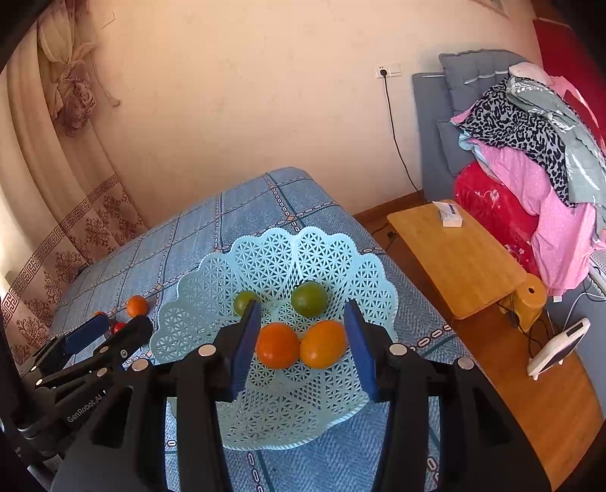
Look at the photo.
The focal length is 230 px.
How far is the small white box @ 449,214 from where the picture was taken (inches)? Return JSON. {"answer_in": 32.9}
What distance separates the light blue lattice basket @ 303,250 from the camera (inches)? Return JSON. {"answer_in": 9.9}
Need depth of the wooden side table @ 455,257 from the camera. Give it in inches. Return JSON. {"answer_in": 28.3}
